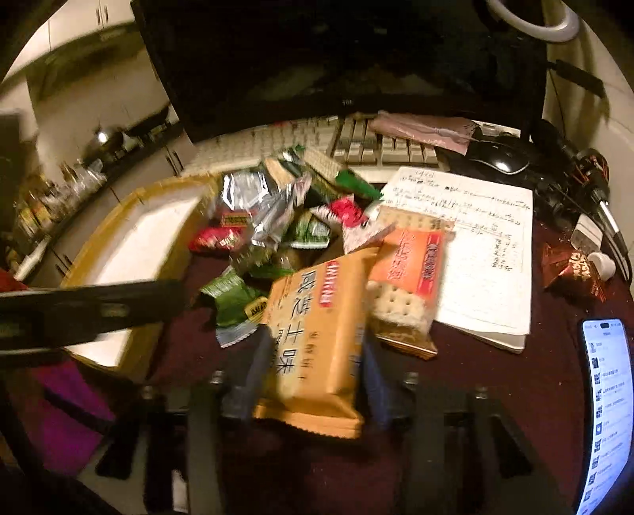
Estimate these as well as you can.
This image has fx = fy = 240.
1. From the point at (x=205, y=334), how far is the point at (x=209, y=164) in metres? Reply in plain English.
roughly 0.310m
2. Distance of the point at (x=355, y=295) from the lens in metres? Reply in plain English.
It's 0.105m away.
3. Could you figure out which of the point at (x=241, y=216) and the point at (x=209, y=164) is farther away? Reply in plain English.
Probably the point at (x=209, y=164).
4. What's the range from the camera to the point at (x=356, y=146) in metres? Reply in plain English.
0.281m.
